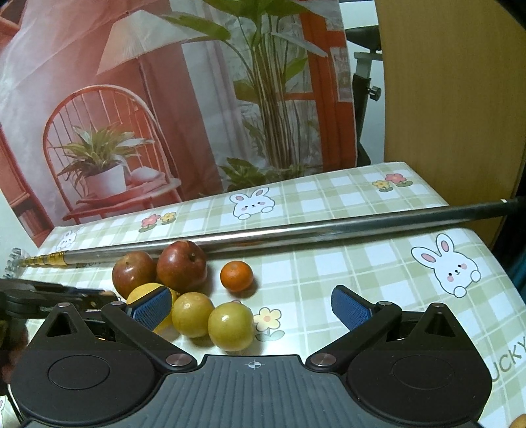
Would cropping away the right half of this picture keep the apples in view?
Answer: yes
On which side should I place a label so it sits over the apples, left or right?
Answer: left
